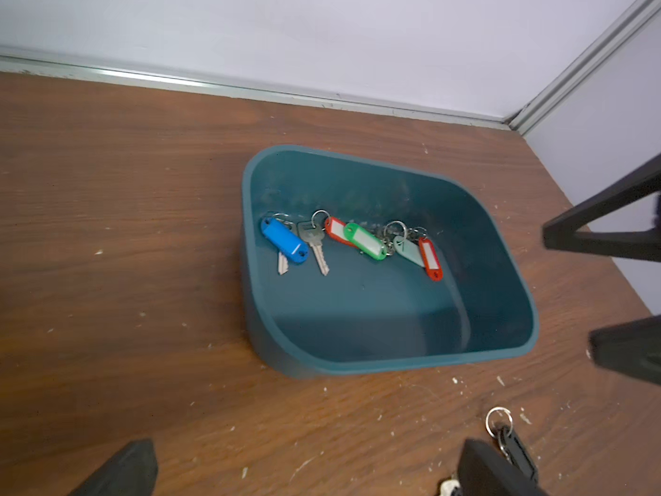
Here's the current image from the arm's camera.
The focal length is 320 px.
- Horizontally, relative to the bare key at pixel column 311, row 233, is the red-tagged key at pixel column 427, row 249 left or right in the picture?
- Right
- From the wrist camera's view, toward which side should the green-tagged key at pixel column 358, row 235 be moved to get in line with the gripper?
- Left
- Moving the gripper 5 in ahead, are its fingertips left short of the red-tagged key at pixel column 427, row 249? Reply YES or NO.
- YES
